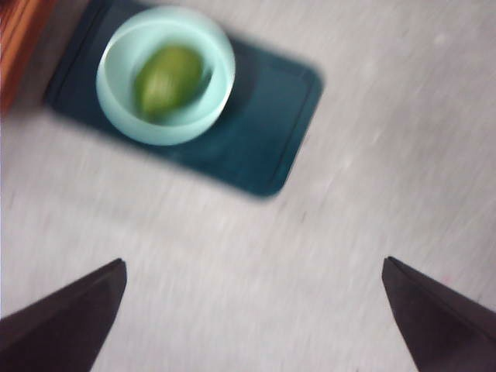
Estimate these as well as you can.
### In this wrist-cam shot, should you move up or down to point straight at the avocado?
Up.

### distance left right from fingers to the bowl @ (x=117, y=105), in centimeters? Round it.
Left: 13 cm.

### Gripper needs to go left or right to reach the avocado?
Left.

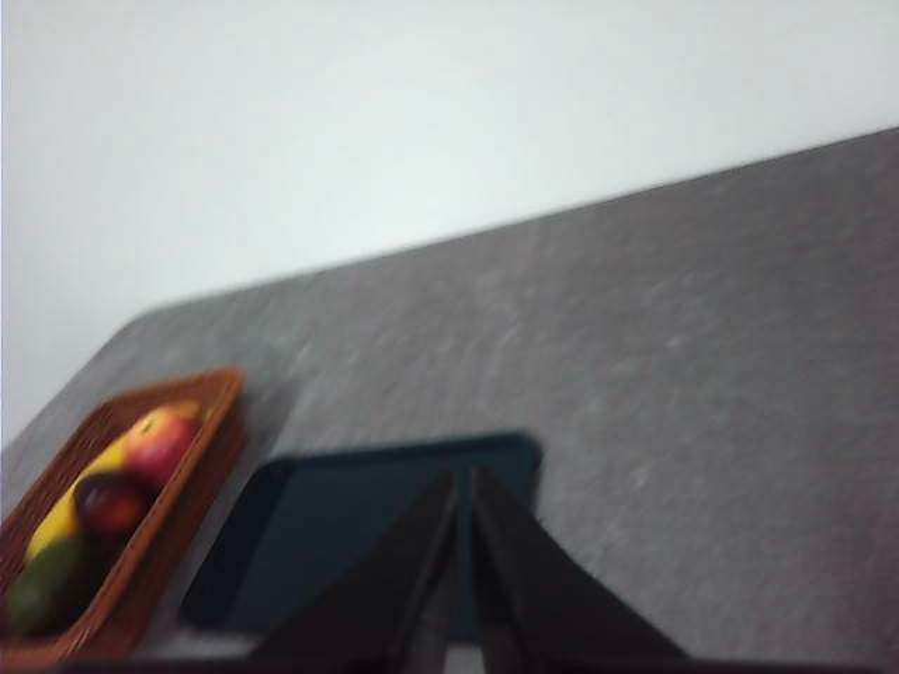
### In this wrist-cam shot, should you move up or down to point straight at the black tray @ (x=351, y=534)?
Down.

### distance left right from fingers to the black tray @ (x=351, y=534), in centimeters? Round it.
Left: 8 cm.

